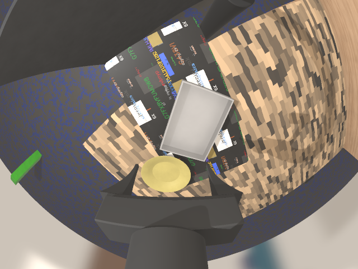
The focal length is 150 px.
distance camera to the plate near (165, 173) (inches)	19.2
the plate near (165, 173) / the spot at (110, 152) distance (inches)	7.8
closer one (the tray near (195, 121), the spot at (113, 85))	tray near (195, 121)
